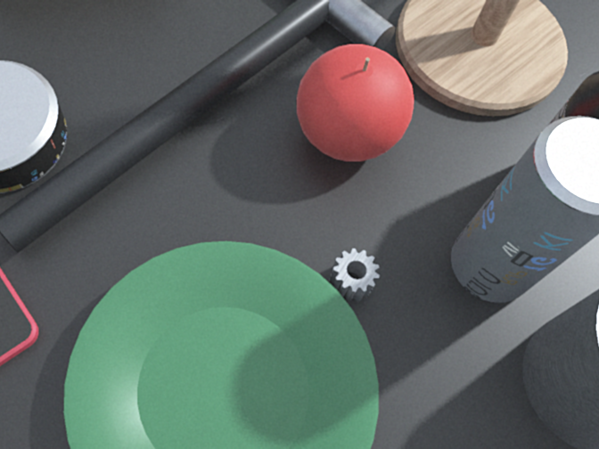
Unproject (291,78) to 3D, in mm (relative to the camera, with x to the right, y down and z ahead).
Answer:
(-6, -106, 479)

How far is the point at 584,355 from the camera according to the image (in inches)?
13.21

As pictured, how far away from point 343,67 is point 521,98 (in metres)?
0.15

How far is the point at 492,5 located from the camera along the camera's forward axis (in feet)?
1.51

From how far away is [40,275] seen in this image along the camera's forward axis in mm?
397

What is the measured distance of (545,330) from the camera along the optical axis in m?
0.40

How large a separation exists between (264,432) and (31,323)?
0.488ft

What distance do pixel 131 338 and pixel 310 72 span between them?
0.20 m

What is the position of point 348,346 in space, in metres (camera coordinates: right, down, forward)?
(0.028, 0.071, 0.384)

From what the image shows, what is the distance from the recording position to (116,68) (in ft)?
1.53

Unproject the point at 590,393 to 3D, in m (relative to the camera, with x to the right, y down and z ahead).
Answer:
(0.145, 0.084, 0.338)

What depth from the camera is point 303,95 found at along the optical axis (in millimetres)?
415

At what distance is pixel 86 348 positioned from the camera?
1.201 feet

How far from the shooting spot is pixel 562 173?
30.6 centimetres

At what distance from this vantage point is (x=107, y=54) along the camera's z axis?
472mm
